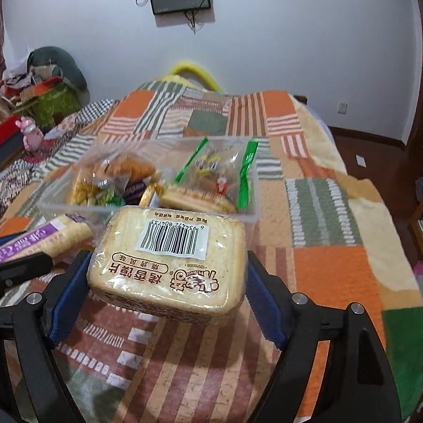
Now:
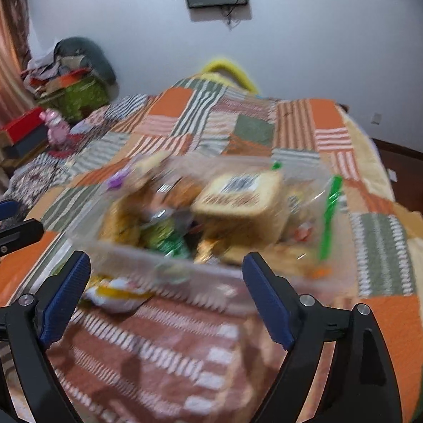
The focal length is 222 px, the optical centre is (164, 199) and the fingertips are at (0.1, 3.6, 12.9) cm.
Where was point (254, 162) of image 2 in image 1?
[192, 141]
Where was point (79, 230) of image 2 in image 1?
[47, 200]
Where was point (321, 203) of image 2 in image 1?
[237, 162]
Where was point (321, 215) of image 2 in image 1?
[237, 172]
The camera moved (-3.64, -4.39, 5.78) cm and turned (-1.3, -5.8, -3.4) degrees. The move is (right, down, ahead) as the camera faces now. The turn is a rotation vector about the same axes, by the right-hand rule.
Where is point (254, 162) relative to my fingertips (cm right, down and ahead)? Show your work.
Match in image 1: (192, 141)
Lens distortion: too large to triangulate
Estimated depth ≈ 24.0 cm
Right of the camera ≈ 10.5 cm
Down from the camera ≈ -4.2 cm
Offset = (right, down, depth) - fingertips = (10.5, -4.2, 24.0) - (0.1, 3.6, 12.9) = (10.4, -7.8, 11.1) cm
Is that point where the fingertips would close? no
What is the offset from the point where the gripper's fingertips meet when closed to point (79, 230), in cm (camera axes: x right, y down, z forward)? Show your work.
Match in image 1: (47, 200)
Lens distortion: large, but it mostly cancels out here
Corrected for the turn = (47, 200) rotated by (1.3, 5.8, 3.4) degrees = (75, 189)
Disparity in y = 189 - 230 = -41 px
Pixels from centre = 189 - 199 = -10 px
Depth = (focal length × move down - pixels from centre × move ahead) / disparity = (222 × (-4.39) - (-10) × 5.78) / (-41) = (-974.58 - (-57.8)) / (-41) = -916.78 / (-41) = 22.4 cm
Right of the camera ≈ -9.1 cm
Down from the camera ≈ 3.4 cm
Offset = (right, down, depth) - fingertips = (-9.1, 3.4, 22.4) - (0.1, 3.6, 12.9) = (-9.2, -0.2, 9.5) cm
Is that point where the fingertips would close? no
